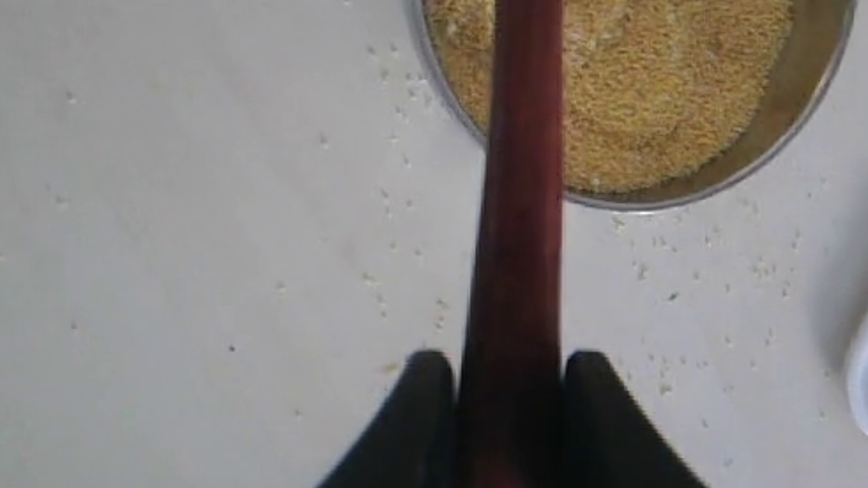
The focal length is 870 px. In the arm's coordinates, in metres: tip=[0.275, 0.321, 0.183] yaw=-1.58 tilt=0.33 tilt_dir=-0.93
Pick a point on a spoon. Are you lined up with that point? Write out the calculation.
Spoon: pixel (524, 62)
Going straight down, the gripper lands at: (507, 414)
Gap right in the picture ≈ 0.000 m
Gap up in the picture ≈ 0.048 m
Picture right, in the arm's axes = (cos(yaw), sin(yaw)) = (cos(-1.58), sin(-1.58)) = (-0.009, -1.000)
Picture up, in the arm's axes = (-sin(yaw), cos(yaw)) = (1.000, -0.009)
Move = gap right × picture right + gap up × picture up = 0.000 × (-0.009, -1.000) + 0.048 × (1.000, -0.009) = (0.048, 0.000) m
Goal = tip + move = (0.275, 0.321) + (0.048, 0.000) = (0.323, 0.321) m
Length of the move = √(0.048² + 0.000²) = 0.048 m
Lined up (within 0.02 m)? 0.048 ≥ 0.02, so no
